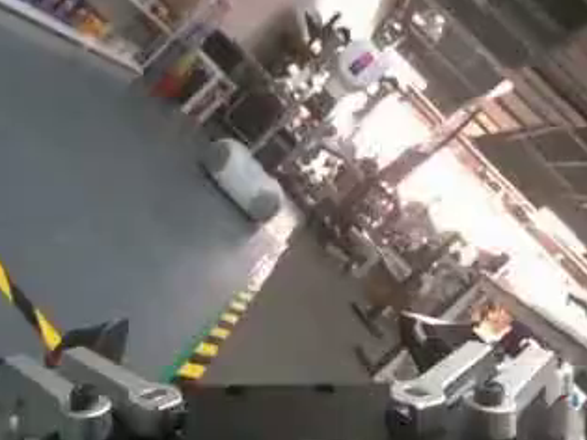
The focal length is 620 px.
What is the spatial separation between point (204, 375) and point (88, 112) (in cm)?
156.5

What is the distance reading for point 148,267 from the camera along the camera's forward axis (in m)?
1.82

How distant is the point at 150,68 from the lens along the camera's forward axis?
4.25 meters

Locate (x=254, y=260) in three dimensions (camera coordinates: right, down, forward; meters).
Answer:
(-0.209, 0.204, 3.204)

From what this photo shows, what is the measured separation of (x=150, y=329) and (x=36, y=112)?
993 mm

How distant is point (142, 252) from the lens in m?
1.89

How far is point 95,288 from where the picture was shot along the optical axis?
1433 millimetres

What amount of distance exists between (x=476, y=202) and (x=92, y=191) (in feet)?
15.18

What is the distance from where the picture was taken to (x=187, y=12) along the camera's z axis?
3.87 meters

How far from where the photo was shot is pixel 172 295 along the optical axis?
1.81 m

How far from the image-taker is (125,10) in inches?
137.58

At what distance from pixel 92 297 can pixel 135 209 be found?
81.9 cm

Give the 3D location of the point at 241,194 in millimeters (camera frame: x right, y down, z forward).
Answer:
(-323, -154, 3730)

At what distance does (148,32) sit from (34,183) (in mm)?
2615

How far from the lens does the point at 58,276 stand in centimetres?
132.1

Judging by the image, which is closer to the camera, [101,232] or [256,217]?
[101,232]

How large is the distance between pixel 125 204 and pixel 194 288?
38.2cm

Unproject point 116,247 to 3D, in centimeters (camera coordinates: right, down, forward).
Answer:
(-50.8, 7.7, 173.7)

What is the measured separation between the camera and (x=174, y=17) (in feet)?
12.90
